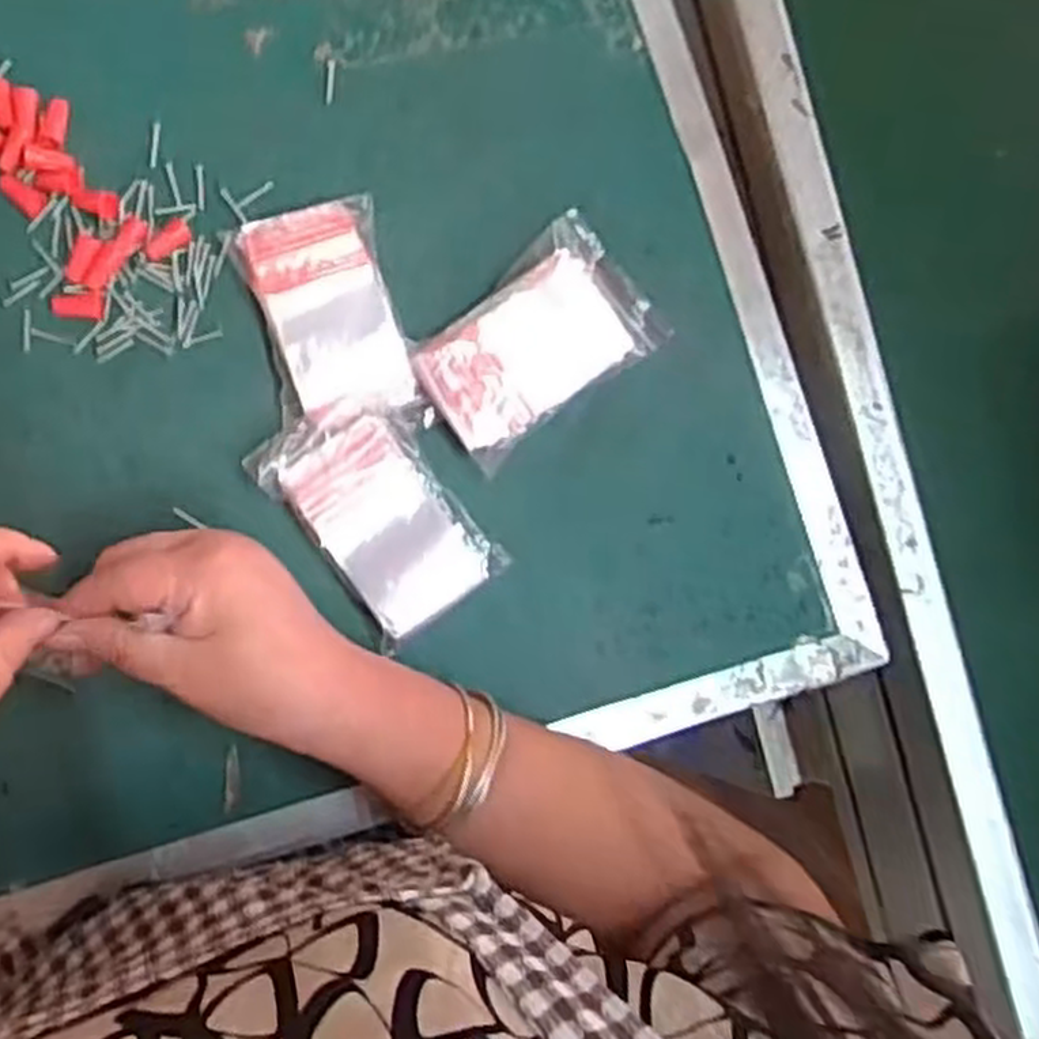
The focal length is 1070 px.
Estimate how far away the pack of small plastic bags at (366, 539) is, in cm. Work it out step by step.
Endpoints: (298, 419), (452, 607)
Actual size ≈ 11.2 cm
Apparent size = √((452 − 298)² + (607 − 419)²) = 243 px
Distance = focal length × actual size ÷ apparent size = 1070 × 11.2 ÷ 243 = 49.3 cm
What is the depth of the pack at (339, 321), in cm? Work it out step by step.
Endpoints: (297, 209), (350, 410)
Actual size ≈ 9.7 cm
Apparent size = √((350 − 297)² + (410 − 209)²) = 208 px
Distance = focal length × actual size ÷ apparent size = 1070 × 9.7 ÷ 208 = 49.9 cm
